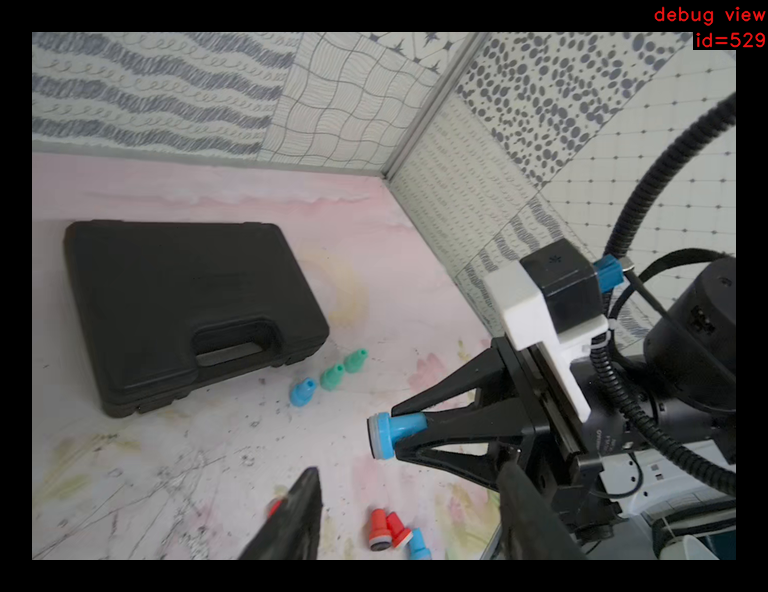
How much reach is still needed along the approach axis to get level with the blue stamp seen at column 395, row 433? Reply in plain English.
The blue stamp seen at column 395, row 433 lies ahead of the gripper tips, along the gripper axis, by 8.8 centimeters.
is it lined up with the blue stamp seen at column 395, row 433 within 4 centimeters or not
no
